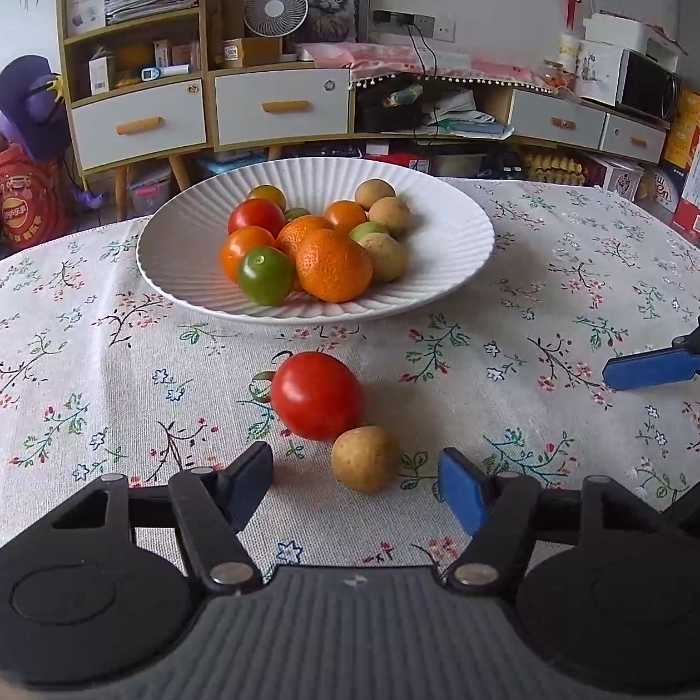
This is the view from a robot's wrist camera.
[request] If the screen darkens row by row starting at the top, which of the small tan fruit @ (366, 455) or the small brown round fruit @ (375, 189) goes dark first?
[reply] the small brown round fruit
[request] Suppose a depth sensor read the small brown round fruit @ (375, 189) as exactly as far away as the red tomato @ (316, 397), and the reading for the red tomato @ (316, 397) was accurate. Was the reading for the small brown round fruit @ (375, 189) too low or too high?
[reply] too low
